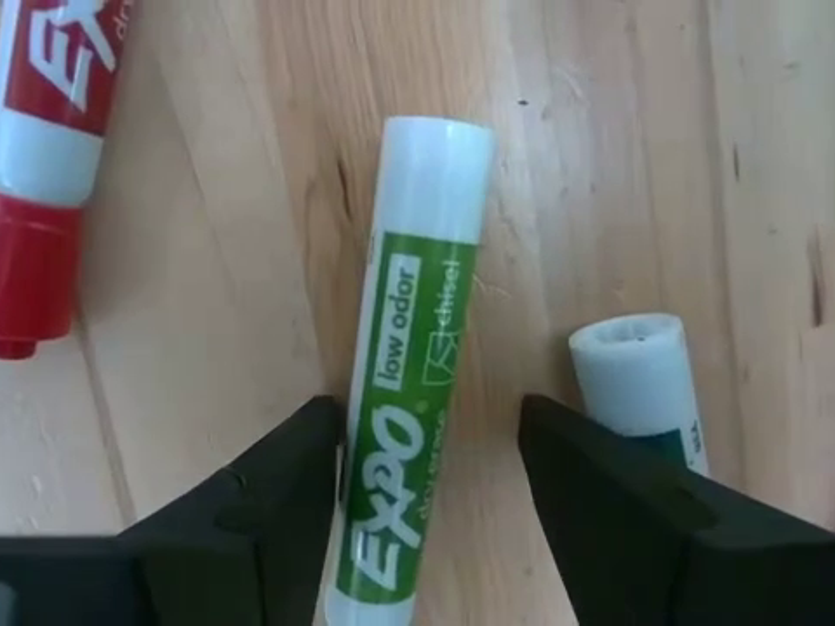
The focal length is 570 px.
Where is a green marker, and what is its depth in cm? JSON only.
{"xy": [437, 150], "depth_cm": 7.9}
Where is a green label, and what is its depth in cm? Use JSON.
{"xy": [427, 266], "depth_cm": 8.2}
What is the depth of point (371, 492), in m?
0.09
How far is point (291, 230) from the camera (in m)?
0.10
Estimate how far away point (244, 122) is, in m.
0.09
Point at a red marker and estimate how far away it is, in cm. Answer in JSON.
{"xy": [58, 53], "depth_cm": 8.2}
